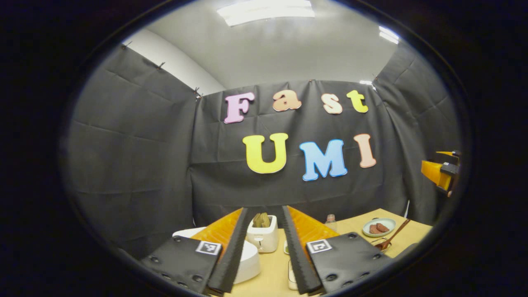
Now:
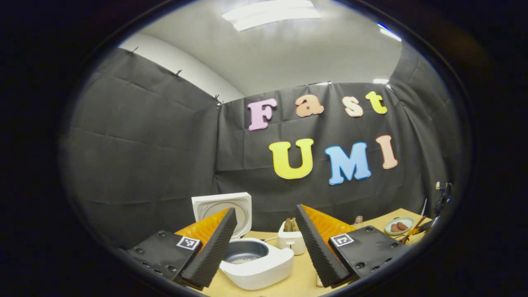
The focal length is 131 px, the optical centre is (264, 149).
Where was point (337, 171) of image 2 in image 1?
[311, 168]
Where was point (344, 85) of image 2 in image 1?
[325, 82]
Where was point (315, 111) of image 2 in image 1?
[292, 106]
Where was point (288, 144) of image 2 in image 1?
[262, 138]
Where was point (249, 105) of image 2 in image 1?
[227, 98]
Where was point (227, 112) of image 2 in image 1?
[205, 104]
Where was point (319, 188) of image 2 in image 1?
[292, 184]
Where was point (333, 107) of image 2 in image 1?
[311, 103]
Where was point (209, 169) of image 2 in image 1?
[183, 161]
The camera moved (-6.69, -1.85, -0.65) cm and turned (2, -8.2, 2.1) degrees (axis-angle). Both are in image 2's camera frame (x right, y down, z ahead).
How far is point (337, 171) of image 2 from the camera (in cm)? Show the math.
Match in image 1: (311, 168)
Lens distortion: too large to triangulate
Depth ≈ 87.0 cm
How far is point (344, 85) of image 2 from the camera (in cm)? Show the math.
Match in image 1: (325, 82)
Lens distortion: too large to triangulate
Depth ≈ 105.4 cm
